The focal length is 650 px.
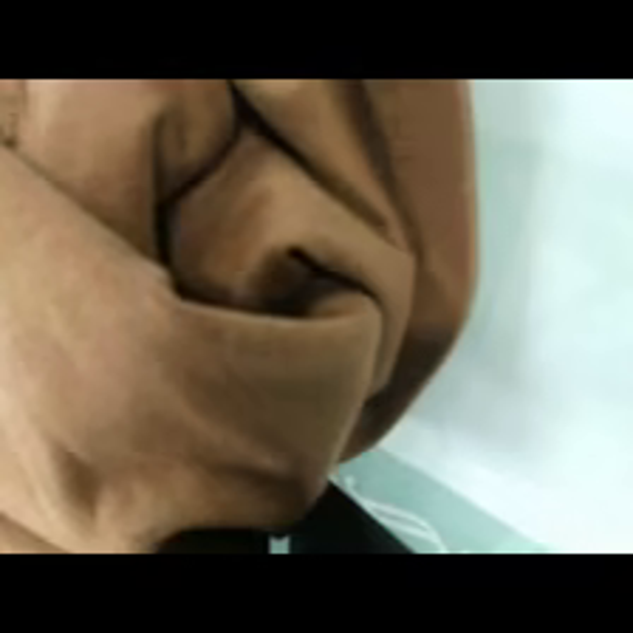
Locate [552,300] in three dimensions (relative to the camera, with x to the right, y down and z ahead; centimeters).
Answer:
(5.5, -1.0, 12.7)

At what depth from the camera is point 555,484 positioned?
0.475ft

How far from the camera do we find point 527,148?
4.65 inches

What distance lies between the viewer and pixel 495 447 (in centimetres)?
15.1

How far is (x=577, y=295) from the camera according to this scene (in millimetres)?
124

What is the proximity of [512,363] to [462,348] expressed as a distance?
0.037 feet

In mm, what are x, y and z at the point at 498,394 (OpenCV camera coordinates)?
(50, 10, 145)

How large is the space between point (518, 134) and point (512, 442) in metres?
0.068

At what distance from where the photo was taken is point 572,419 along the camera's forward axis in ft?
0.448

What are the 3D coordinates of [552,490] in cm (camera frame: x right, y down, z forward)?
(6.2, 3.1, 14.6)

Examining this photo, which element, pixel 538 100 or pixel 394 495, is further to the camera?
pixel 394 495

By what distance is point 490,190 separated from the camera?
126 mm

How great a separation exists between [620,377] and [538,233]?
32 mm

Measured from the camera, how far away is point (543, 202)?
0.395 feet

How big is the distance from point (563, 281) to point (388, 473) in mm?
75

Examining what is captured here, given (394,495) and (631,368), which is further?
(394,495)

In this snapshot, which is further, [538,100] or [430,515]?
[430,515]

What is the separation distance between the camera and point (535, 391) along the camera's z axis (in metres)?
0.139

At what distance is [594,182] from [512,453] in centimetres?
6.4

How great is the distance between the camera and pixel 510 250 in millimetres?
129

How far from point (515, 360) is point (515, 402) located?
1.1 centimetres
